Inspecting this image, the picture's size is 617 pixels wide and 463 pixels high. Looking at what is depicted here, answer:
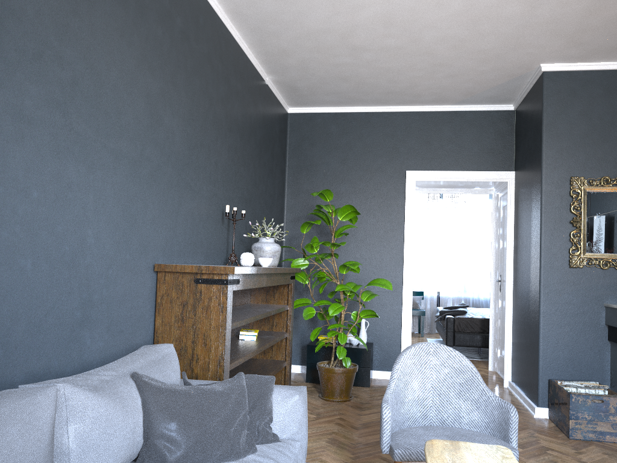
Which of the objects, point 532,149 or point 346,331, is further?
point 346,331

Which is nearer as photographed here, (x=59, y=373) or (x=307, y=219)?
(x=59, y=373)

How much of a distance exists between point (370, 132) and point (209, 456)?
4621 mm

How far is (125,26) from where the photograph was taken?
2.55 m

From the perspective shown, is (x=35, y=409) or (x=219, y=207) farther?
(x=219, y=207)

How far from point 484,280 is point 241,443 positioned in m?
8.65

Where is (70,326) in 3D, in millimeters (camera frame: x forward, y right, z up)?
(2190, -977, -354)

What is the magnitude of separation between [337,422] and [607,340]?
2.35 metres

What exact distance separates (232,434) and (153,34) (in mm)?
2072

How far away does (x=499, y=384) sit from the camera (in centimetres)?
574

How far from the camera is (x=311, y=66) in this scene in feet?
15.9

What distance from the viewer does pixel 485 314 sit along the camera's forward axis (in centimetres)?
764

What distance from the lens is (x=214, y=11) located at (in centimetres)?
372

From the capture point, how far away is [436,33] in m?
4.08

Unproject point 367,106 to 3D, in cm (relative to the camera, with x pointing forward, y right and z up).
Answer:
(598, 66, 149)

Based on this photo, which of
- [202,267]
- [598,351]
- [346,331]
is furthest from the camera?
[346,331]

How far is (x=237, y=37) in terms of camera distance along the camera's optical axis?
13.8ft

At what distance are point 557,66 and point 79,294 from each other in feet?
13.9

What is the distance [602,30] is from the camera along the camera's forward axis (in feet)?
12.9

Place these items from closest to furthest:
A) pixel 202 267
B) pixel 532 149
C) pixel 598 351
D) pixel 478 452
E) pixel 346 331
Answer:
1. pixel 478 452
2. pixel 202 267
3. pixel 598 351
4. pixel 532 149
5. pixel 346 331

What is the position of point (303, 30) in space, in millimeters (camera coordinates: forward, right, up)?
(4117, -35, 1614)

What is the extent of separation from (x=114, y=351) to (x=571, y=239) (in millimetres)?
3714

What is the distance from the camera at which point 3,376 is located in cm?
183
